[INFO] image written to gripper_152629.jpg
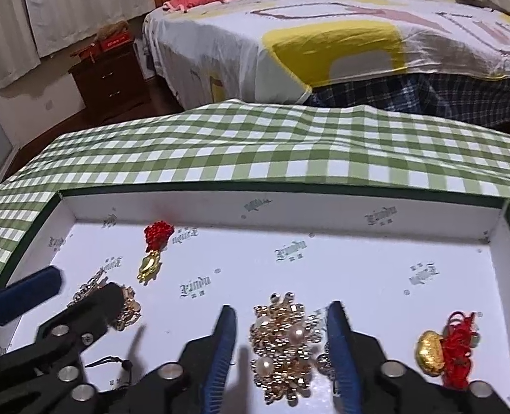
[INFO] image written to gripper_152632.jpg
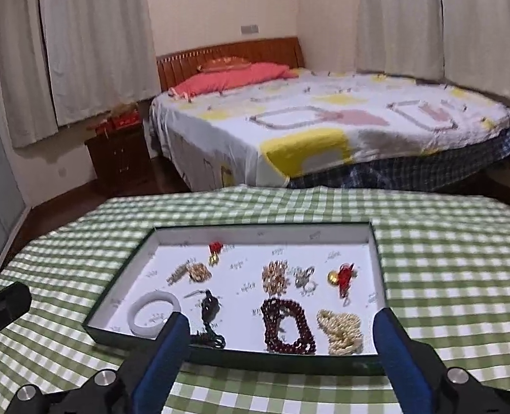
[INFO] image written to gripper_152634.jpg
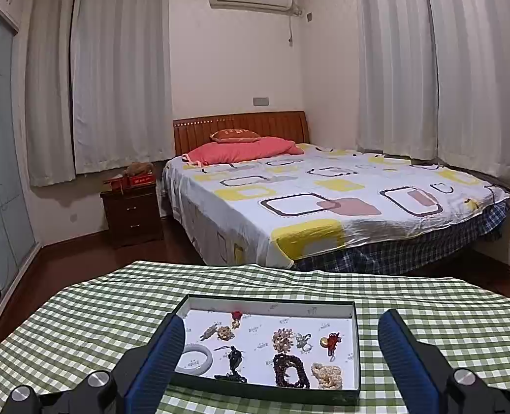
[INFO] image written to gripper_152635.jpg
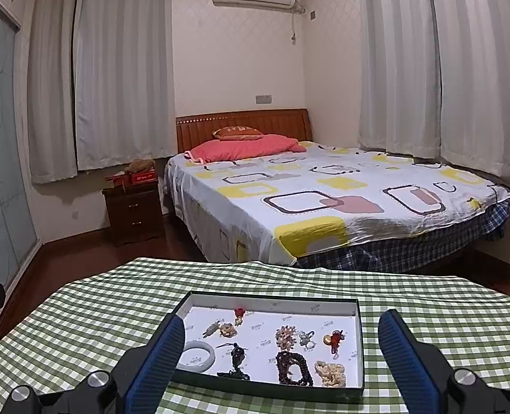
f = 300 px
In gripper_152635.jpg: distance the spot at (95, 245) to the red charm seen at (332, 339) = 241.4 centimeters.
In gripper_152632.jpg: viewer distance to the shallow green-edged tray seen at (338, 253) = 38.2 centimeters.
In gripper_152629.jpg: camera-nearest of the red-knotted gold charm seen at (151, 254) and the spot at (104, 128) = The red-knotted gold charm seen at (151, 254).
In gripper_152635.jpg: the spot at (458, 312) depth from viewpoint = 45.8 centimeters.
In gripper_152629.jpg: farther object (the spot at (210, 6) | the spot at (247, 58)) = The spot at (210, 6).
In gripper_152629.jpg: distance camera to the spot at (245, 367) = 12.7 centimeters.
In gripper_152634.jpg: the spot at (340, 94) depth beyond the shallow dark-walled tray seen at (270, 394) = 220.8 centimeters.
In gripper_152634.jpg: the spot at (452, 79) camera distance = 140.0 centimeters.
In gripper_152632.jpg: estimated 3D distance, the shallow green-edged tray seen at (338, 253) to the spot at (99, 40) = 248.6 centimeters.
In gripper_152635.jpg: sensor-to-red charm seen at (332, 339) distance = 44.4 centimeters.
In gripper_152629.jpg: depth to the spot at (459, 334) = 10.6 centimeters.
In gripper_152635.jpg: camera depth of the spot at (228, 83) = 275.4 centimeters.
